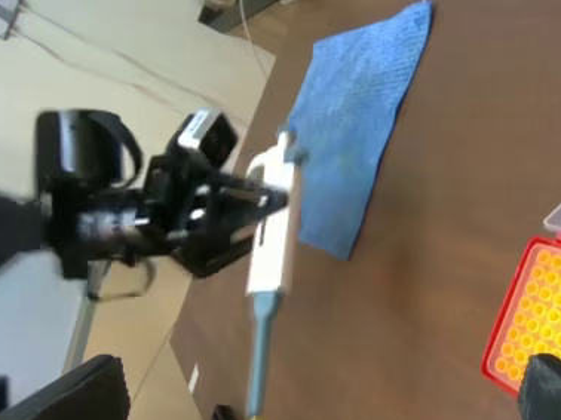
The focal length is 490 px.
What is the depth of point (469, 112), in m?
0.440
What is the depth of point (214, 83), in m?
1.788
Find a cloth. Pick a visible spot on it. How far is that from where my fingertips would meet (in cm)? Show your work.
Where the fingertips would meet: pixel (323, 361), depth ≈ 9.9 cm
Cloth: pixel (359, 74), depth ≈ 63.7 cm
Forward = object depth − fingertip depth = 63.7 − 9.9 = 53.8 cm
Right of the fingertips ≈ 4.9 cm
Down from the fingertips ≈ -21.0 cm
Total distance = √(forward² + right² + down²) = √(53.8² + 4.9² + (-21.0)²) = 58.0 cm
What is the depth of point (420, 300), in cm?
41.7
